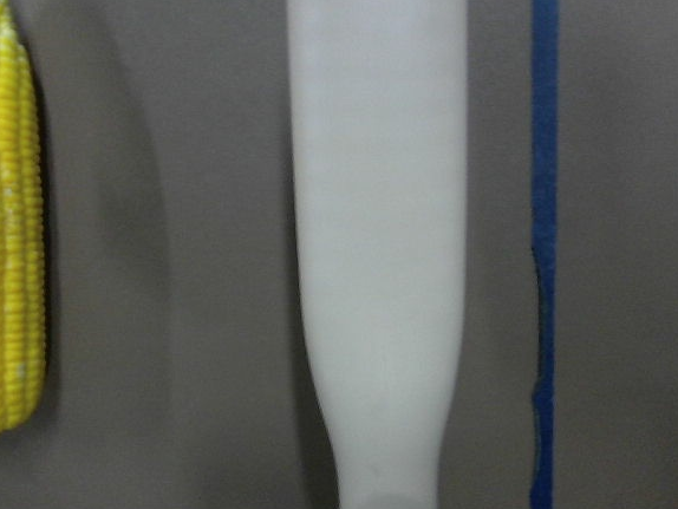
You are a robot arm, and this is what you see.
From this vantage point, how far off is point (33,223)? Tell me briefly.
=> Around 21.7 centimetres.
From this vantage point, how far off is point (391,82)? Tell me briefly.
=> Around 10.4 centimetres.
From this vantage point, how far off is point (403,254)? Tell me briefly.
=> Around 11.0 centimetres.
